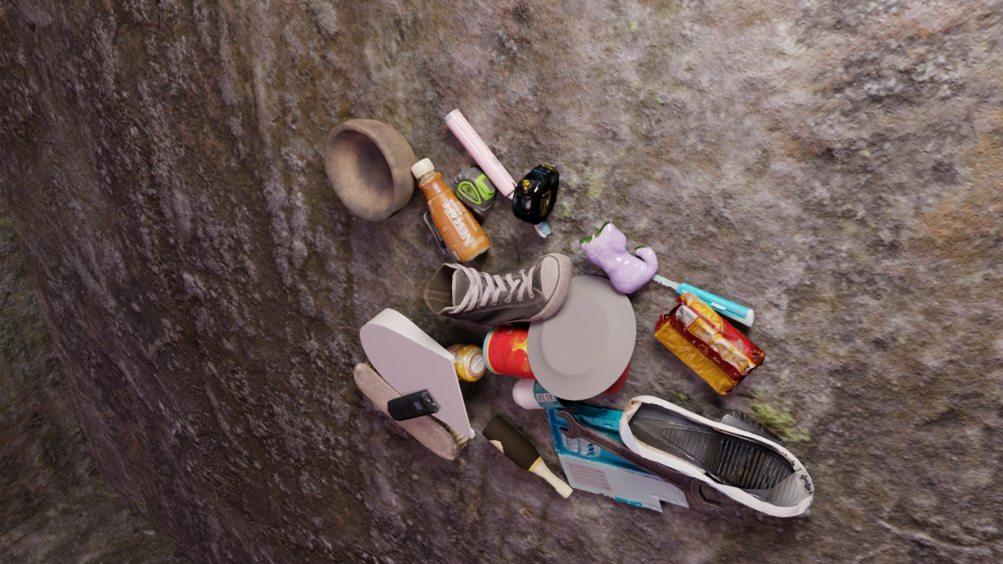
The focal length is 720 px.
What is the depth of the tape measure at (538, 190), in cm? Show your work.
Opposite edges: (537, 165), (537, 224)
True size parallel to the image plane ≈ 8.0 cm
Apparent size = 224 − 165 = 59 px
Distance = focal length × true size ÷ apparent size = 720 × 8.0 ÷ 59 = 97.6 cm
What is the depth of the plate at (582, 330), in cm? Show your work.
Opposite edges: (582, 275), (582, 400)
True size parallel to the image plane ≈ 17.4 cm
Apparent size = 400 − 275 = 125 px
Distance = focal length × true size ÷ apparent size = 720 × 17.4 ÷ 125 = 100.2 cm
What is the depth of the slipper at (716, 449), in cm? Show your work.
Opposite edges: (625, 407), (813, 496)
True size parallel to the image plane ≈ 28.3 cm
Apparent size = √((813 − 625)² + (496 − 407)²) = 208 px
Distance = focal length × true size ÷ apparent size = 720 × 28.3 ÷ 208 = 98.0 cm
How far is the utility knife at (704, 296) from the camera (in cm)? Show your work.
Opposite edges: (655, 274), (754, 320)
True size parallel to the image plane ≈ 14.0 cm
Apparent size = √((754 − 655)² + (320 − 274)²) = 109 px
Distance = focal length × true size ÷ apparent size = 720 × 14.0 ÷ 109 = 92.5 cm
